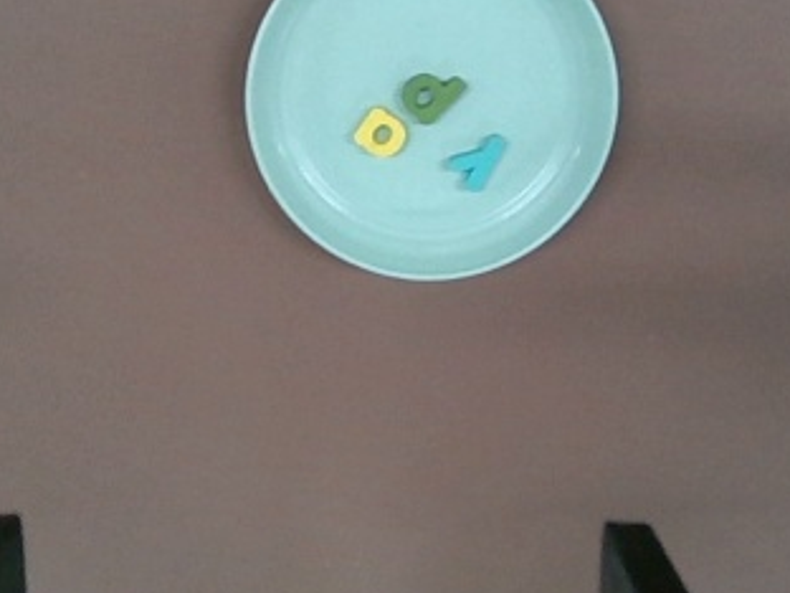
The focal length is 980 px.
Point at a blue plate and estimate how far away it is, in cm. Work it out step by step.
Position in the image: (426, 181)
Endpoints: (246, 97), (616, 97)
Apparent size = 616 − 246 = 370 px
Physical size ≈ 19.7 cm
Distance from the camera = focal length × physical size ÷ apparent size = 980 × 19.7 ÷ 370 = 52.2 cm
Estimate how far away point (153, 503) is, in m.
0.617
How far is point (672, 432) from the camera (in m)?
0.602
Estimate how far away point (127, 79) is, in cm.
54.4
